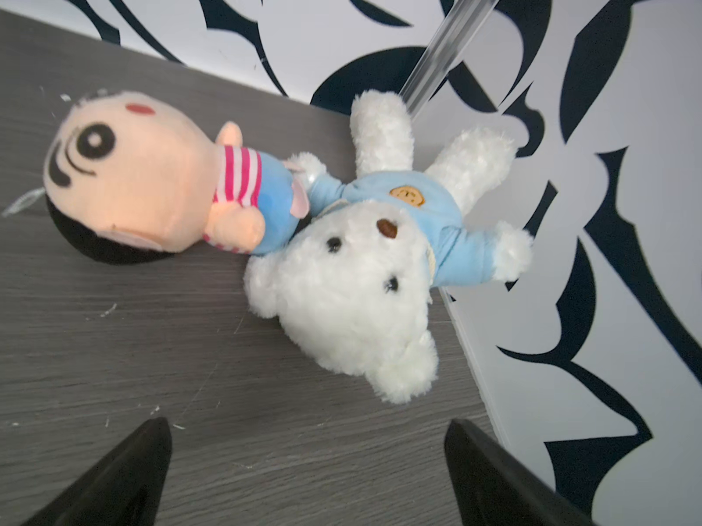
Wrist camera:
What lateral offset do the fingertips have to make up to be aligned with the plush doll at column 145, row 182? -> 3.6 inches to the left.
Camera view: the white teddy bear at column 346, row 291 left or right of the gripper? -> Right.
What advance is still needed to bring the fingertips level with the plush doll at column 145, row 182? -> 3.8 inches.
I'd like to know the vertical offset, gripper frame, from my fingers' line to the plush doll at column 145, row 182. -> 2.1 inches up.
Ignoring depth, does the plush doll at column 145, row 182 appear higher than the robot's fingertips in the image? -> Yes.
